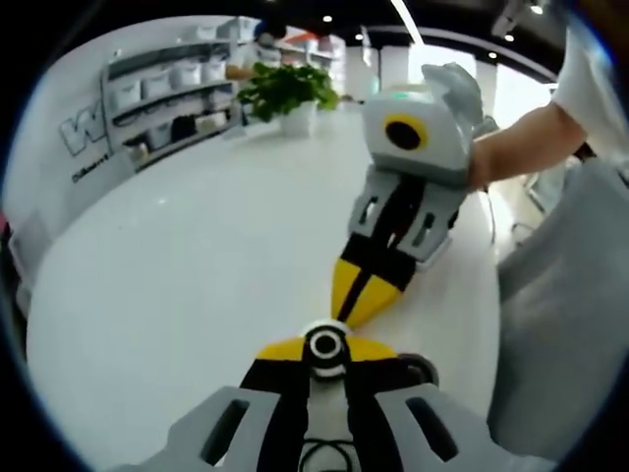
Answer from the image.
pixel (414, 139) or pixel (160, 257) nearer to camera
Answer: pixel (414, 139)
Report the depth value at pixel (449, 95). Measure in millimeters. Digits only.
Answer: 83
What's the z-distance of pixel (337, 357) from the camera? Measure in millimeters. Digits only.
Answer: 108
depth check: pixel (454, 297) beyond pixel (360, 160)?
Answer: No.
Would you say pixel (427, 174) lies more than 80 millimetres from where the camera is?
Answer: Yes.
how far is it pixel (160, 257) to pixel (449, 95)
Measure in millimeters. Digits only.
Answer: 333
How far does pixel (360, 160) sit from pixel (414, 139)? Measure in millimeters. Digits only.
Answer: 356
